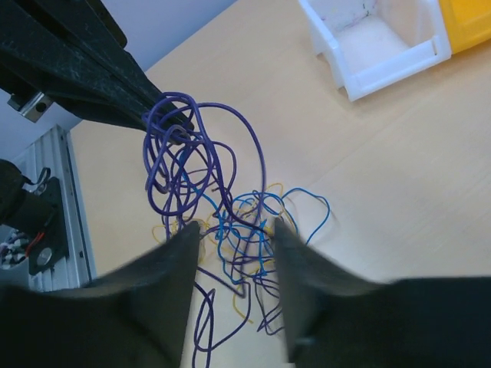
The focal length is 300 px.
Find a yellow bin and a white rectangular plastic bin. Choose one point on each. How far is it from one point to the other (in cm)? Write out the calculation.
Yellow bin: pixel (468, 17), depth ≈ 32.7 cm
White rectangular plastic bin: pixel (376, 42), depth ≈ 43.1 cm
Difference in the image plane ≈ 6.0 cm
Depth difference = 43.1 - 32.7 = 10.4 cm
Straight-line distance = √(difference in the image plane² + depth difference²) = √(6.0² + 10.4²) = 12.0 cm
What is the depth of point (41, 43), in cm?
13.4
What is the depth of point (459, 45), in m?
0.334
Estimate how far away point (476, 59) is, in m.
0.355
